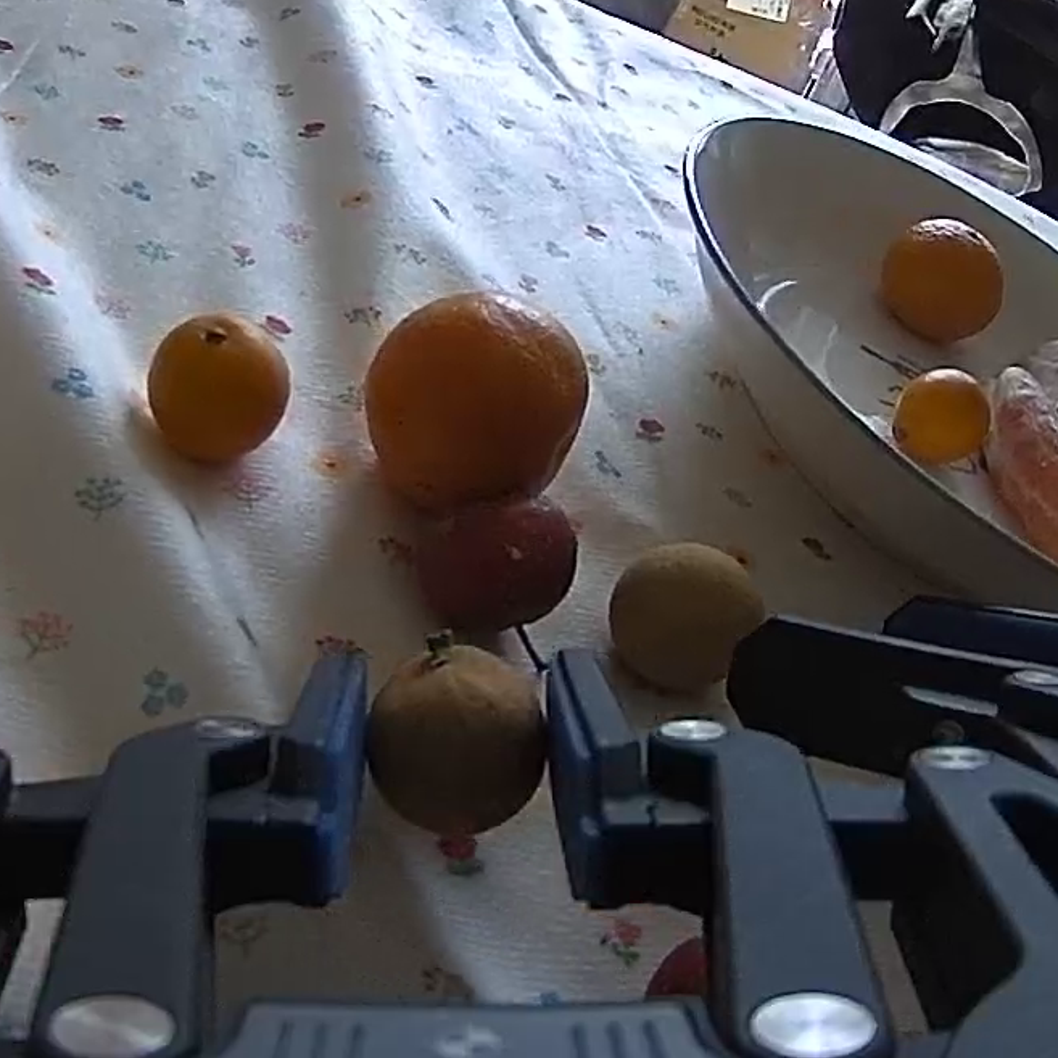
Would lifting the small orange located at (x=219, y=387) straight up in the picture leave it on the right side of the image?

No.

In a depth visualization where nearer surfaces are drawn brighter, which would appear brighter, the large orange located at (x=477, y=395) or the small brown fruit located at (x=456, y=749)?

The small brown fruit.

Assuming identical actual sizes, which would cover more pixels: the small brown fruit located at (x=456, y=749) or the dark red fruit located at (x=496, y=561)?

The small brown fruit.

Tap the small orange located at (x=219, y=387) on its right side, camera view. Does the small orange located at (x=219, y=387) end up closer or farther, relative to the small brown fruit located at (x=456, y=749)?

Farther.

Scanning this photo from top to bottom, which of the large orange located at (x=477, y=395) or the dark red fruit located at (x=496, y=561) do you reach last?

The dark red fruit.

